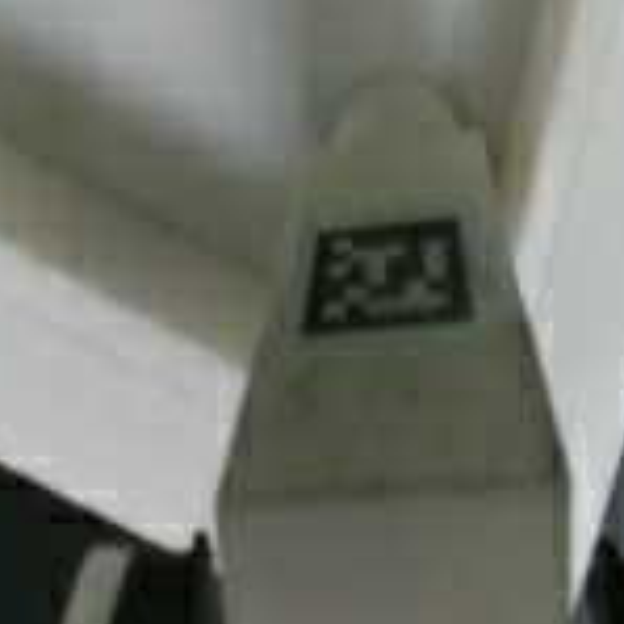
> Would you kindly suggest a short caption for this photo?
Blurry close-up of a pale tapered part with a black-and-white marker
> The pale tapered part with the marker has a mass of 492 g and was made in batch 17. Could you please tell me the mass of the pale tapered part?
492 g
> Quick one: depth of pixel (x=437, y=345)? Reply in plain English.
Pixel (x=437, y=345) sits 72 mm from the camera.
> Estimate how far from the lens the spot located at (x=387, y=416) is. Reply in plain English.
Seen from the camera, the spot located at (x=387, y=416) lies at a depth of 65 mm.
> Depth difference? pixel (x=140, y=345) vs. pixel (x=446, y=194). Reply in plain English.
The extra depth of pixel (x=140, y=345) over pixel (x=446, y=194) is 29 mm.
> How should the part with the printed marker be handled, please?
Gently, without scratching or covering the marker
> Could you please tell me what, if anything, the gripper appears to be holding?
Nothing that can be clearly seen
